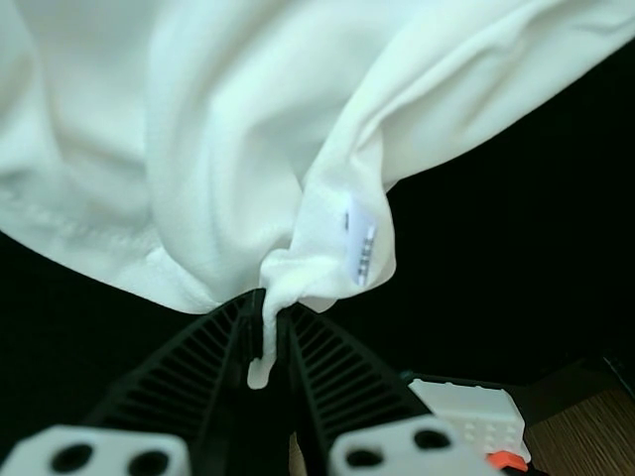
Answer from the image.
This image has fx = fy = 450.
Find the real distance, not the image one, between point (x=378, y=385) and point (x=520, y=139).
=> It's about 86mm.
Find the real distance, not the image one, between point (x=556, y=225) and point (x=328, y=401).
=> It's about 104mm.
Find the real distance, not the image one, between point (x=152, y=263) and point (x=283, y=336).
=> It's about 66mm.
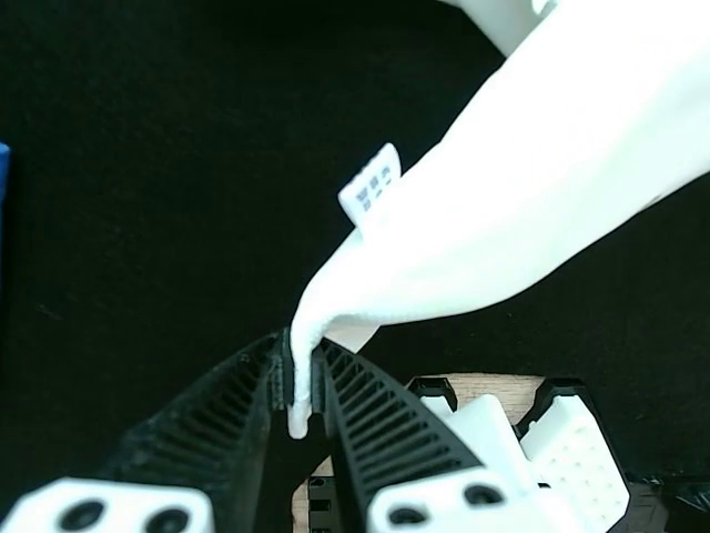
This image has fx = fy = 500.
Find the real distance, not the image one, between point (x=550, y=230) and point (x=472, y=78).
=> It's about 57mm.
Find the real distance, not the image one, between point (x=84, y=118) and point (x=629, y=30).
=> It's about 164mm.
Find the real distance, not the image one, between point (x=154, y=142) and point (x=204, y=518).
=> It's about 135mm.
